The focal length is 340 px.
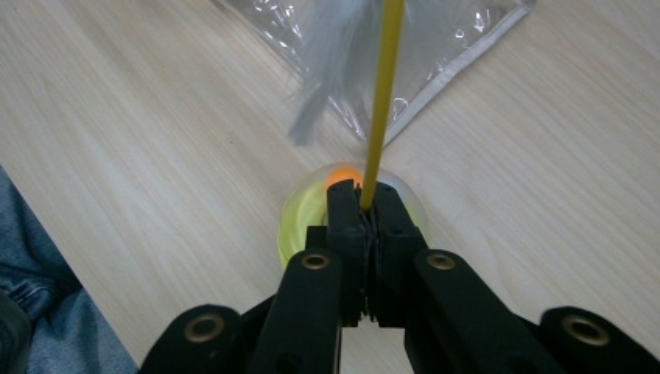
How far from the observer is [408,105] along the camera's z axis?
0.276 meters

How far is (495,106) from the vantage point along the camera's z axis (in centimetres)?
28.0

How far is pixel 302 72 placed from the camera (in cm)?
29.0

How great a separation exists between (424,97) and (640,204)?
18.6 cm

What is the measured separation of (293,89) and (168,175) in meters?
0.124

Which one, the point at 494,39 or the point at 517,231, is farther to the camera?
the point at 494,39

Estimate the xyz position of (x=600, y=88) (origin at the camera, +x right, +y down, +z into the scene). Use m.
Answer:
(0.228, -0.083, 0.282)

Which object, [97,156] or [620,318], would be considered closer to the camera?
[620,318]

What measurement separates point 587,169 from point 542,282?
99 mm

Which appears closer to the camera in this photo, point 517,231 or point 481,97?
point 517,231

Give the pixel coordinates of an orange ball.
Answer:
(343, 176)

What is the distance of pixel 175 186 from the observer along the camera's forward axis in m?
0.271

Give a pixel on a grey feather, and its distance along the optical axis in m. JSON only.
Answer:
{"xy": [326, 70], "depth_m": 0.289}

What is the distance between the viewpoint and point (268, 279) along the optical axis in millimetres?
254

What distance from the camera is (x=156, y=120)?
28.4 cm

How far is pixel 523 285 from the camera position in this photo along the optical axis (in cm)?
25.0

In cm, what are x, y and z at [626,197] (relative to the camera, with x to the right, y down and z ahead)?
(23.2, 0.8, 26.2)

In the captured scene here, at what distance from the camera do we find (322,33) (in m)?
0.295

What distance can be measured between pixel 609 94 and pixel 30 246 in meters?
0.528
